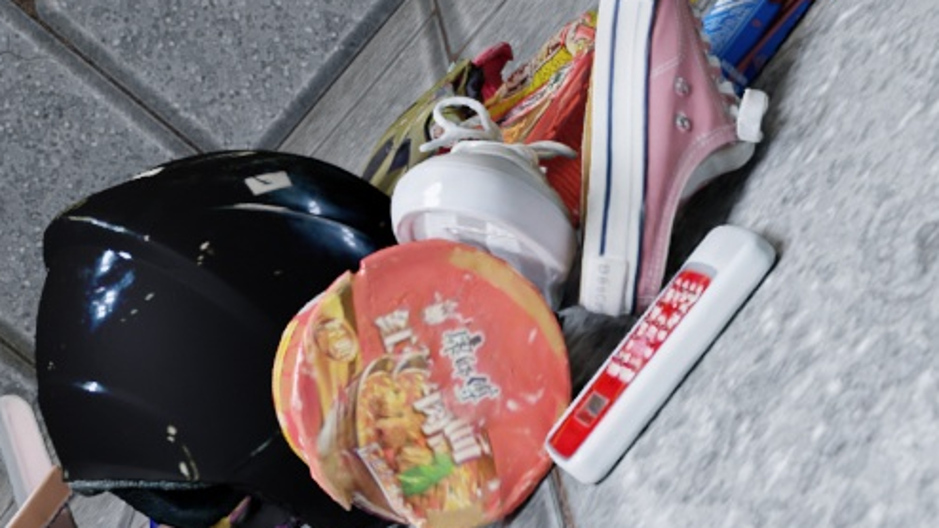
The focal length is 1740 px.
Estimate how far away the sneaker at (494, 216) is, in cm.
90.7
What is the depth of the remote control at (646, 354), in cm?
78.4
